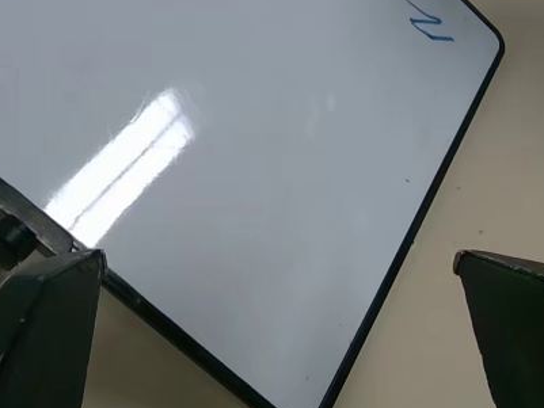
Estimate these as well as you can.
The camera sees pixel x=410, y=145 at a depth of 260 mm.
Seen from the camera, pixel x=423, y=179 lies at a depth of 254 mm.
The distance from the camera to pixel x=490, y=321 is 93 mm.
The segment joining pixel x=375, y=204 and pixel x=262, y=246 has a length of 59 mm.
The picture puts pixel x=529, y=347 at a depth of 81 mm.
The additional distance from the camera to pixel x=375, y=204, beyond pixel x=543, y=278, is 157 mm.
